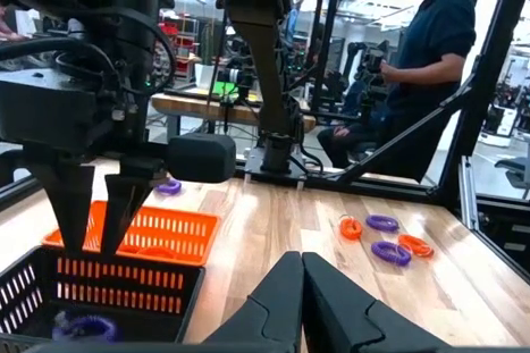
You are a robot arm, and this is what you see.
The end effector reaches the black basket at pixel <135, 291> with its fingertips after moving 0.14m to the left, 0.14m down and 0.20m forward.
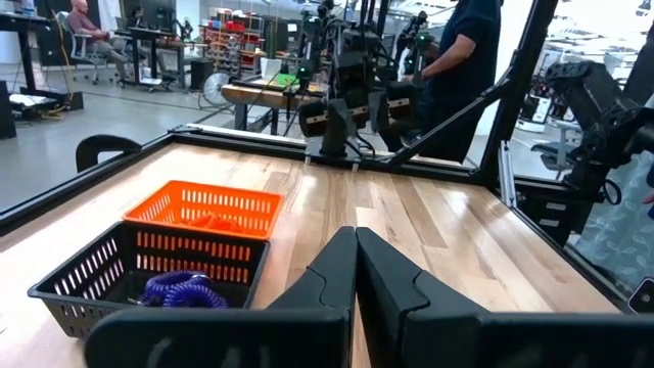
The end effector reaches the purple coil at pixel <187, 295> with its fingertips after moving 0.13m to the left, 0.13m down and 0.14m forward.
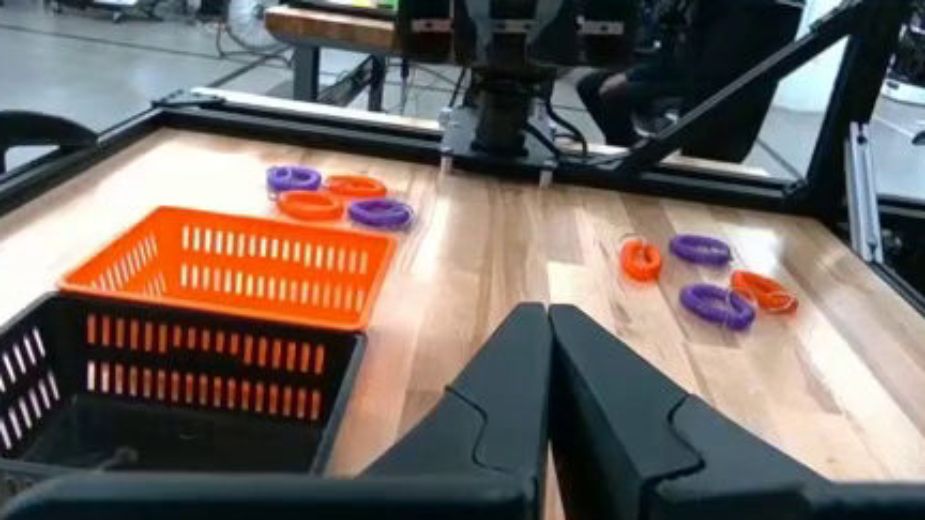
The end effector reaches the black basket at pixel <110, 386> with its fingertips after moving 0.20m to the left, 0.14m down and 0.20m forward.
